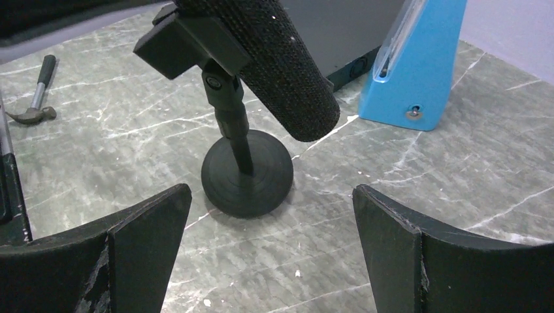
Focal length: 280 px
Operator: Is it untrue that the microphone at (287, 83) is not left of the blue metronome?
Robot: Yes.
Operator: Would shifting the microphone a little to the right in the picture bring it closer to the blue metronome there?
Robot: Yes.
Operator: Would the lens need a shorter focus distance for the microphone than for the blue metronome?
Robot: Yes.
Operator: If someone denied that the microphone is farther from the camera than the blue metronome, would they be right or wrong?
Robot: Right.
